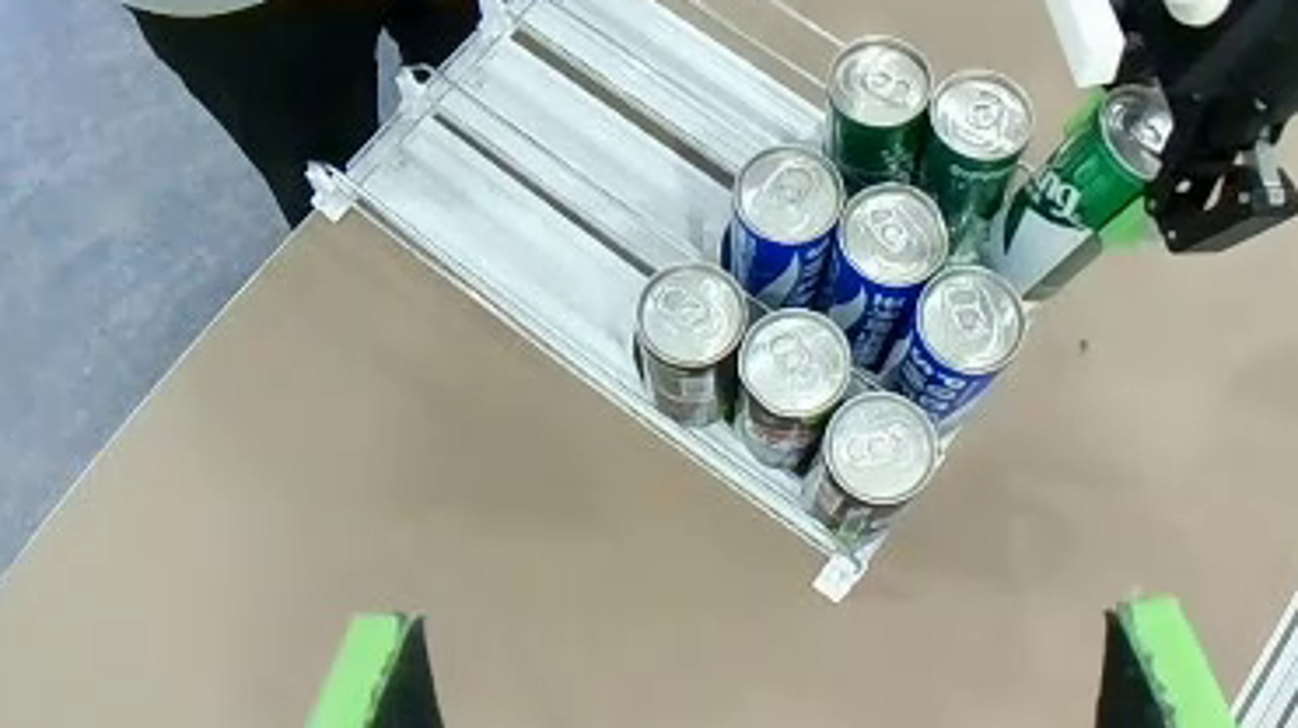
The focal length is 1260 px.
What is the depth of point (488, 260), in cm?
70.5
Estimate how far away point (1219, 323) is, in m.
0.727
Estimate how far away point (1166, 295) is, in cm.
73.1
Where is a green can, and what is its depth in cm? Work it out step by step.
Location: (981, 113)
Edges: (926, 154), (1012, 170)
Size in the image = √((1012 - 926)² + (170 - 154)²) = 87 px
Real size ≈ 4.2 cm
Distance = focal length × real size / size in the image = 1260 × 4.2 / 87 = 60.8 cm
